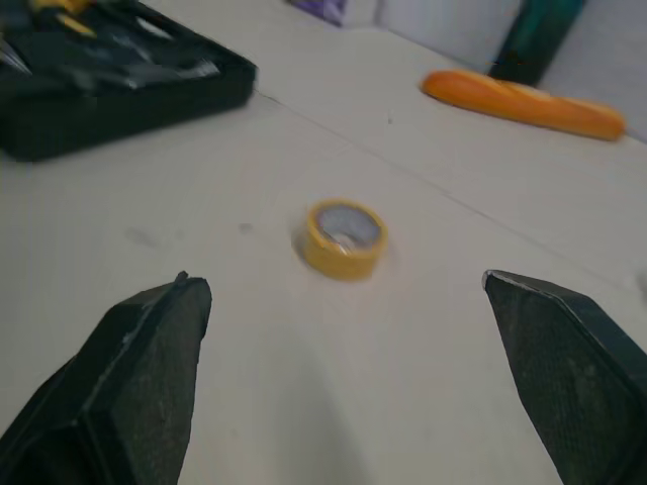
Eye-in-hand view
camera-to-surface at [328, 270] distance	8.3 inches.
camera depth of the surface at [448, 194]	12.0 inches.
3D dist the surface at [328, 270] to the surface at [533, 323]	5.4 inches.
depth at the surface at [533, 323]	3.1 inches.
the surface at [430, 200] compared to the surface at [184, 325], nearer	The surface at [184, 325].
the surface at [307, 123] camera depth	13.3 inches.
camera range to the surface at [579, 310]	2.7 inches.
